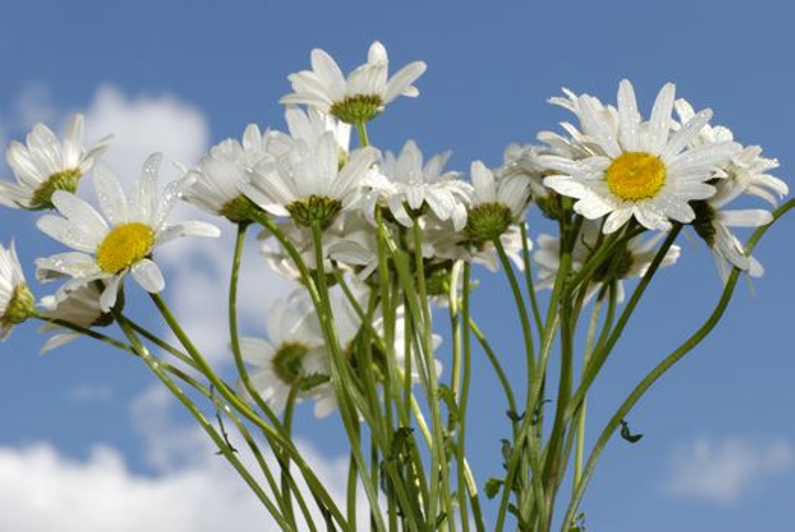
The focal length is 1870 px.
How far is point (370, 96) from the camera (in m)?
0.512
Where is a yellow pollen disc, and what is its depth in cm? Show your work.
Position in the image: (636, 175)
Edge pixels: (605, 178), (665, 172)
Apparent span = √((665 - 605)² + (178 - 172)²) = 60 px
Actual span ≈ 1.5 cm
Distance = focal length · actual span / apparent span = 1870 · 1.5 / 60 = 46.8 cm
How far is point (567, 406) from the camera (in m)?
0.474
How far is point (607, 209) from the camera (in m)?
0.462
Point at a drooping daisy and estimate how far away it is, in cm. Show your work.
Position in the image: (639, 164)
Edge pixels: (544, 180), (736, 151)
Apparent span = √((736 - 544)² + (180 - 151)²) = 194 px
Actual span ≈ 4.8 cm
Distance = focal length · actual span / apparent span = 1870 · 4.8 / 194 = 46.3 cm
